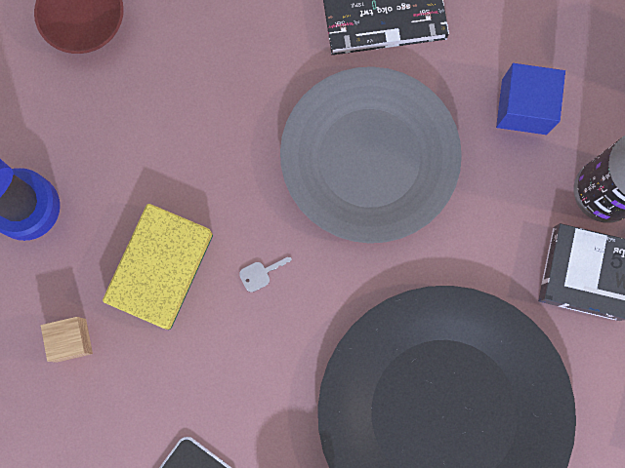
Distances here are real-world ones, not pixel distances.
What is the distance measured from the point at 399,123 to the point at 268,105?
14.0 cm

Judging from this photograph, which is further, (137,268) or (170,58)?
(170,58)

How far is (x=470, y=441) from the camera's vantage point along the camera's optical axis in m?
0.910

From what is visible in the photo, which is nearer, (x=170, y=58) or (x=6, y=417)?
(x=6, y=417)

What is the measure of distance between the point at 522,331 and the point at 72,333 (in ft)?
1.460

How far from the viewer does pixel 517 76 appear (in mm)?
917

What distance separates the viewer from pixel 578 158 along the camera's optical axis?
959 millimetres

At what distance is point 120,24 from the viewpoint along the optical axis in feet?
3.127

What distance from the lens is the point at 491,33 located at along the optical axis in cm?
98.0

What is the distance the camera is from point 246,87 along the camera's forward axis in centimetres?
96.9

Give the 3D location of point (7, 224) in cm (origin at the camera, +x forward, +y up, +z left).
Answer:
(91.0, 0.9, 30.4)

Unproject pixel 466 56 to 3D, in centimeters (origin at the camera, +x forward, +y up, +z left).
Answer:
(97.6, 19.0, -16.4)

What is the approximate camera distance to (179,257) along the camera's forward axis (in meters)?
0.911

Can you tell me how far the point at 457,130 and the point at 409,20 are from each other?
0.413 ft

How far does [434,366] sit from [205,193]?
0.294 metres

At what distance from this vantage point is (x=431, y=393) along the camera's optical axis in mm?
917
